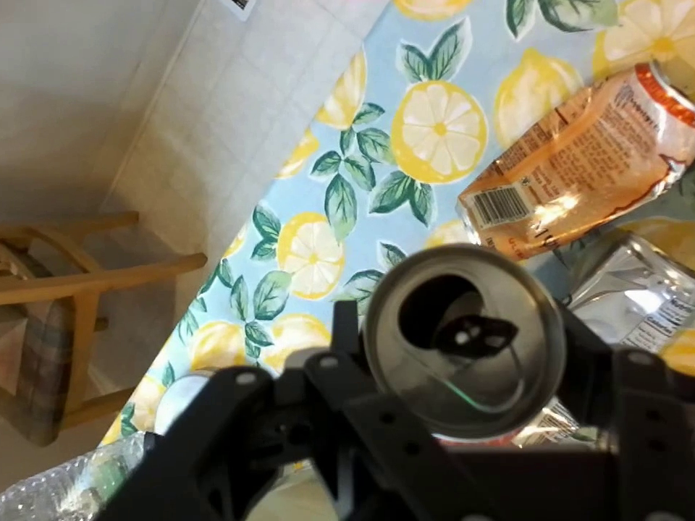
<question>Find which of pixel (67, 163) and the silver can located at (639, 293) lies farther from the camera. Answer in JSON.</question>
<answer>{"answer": "pixel (67, 163)"}</answer>
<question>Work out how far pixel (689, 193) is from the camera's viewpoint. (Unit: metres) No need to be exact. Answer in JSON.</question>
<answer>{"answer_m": 0.32}</answer>
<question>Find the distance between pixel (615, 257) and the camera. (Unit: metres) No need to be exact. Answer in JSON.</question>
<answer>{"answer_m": 0.30}</answer>
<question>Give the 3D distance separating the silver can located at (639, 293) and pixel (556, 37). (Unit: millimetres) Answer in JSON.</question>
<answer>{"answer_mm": 176}</answer>
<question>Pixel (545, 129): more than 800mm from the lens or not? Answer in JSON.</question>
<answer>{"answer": false}</answer>
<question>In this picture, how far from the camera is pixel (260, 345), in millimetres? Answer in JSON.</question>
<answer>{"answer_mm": 507}</answer>
